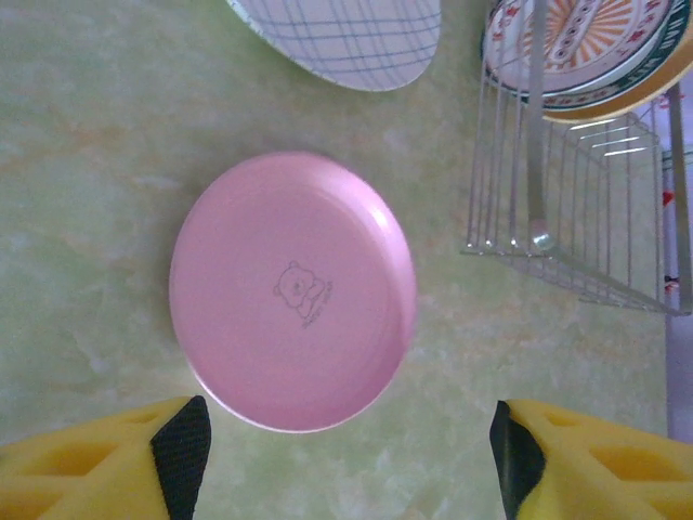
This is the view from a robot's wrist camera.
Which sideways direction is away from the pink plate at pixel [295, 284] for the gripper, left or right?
Right
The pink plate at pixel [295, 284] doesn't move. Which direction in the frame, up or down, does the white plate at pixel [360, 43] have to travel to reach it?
Down
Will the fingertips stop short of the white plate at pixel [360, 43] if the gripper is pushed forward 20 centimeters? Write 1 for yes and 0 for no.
1
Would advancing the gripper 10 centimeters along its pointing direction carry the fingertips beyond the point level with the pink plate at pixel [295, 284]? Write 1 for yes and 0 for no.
0
